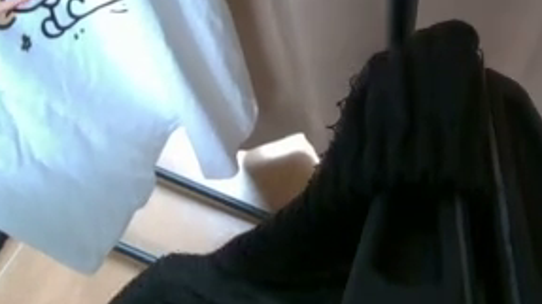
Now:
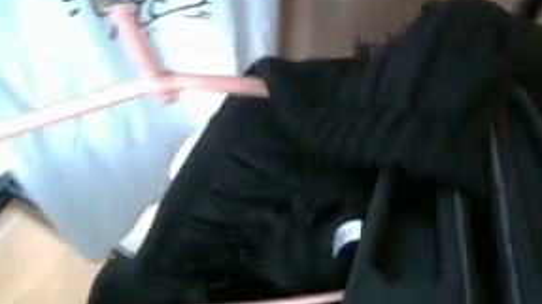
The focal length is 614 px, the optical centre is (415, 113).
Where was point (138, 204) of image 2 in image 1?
[122, 208]
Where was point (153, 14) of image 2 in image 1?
[74, 15]
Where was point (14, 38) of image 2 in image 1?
out of view
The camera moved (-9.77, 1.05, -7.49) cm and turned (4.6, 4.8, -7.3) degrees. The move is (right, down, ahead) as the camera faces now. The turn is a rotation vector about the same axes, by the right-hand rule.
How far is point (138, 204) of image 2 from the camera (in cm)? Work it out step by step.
Same point in image 1: (122, 208)
Lens distortion: small
Corrected for the turn = (122, 208) rotated by (-4.6, -4.8, 7.3) degrees = (38, 221)
Parallax in x = 38 - 138 = -100 px
Pixels from centre = 38 - 415 = -377 px
Depth = (focal length * move right - pixels from centre * move ahead) / parallax = (614 * (-9.77) - (-377) * (-7.49)) / (-100) = (-5998.78 - 2823.73) / (-100) = -8822.51 / (-100) = 88.2 cm
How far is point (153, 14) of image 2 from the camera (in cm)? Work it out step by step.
Same point in image 1: (74, 15)
Lens distortion: small
Corrected for the turn = (74, 15) rotated by (-4.6, -4.8, 7.3) degrees = (21, 14)
Parallax in x = 21 - 153 = -132 px
Pixels from centre = 21 - 415 = -394 px
Depth = (focal length * move right - pixels from centre * move ahead) / parallax = (614 * (-9.77) - (-394) * (-7.49)) / (-132) = (-5998.78 - 2951.06) / (-132) = -8949.84 / (-132) = 67.8 cm
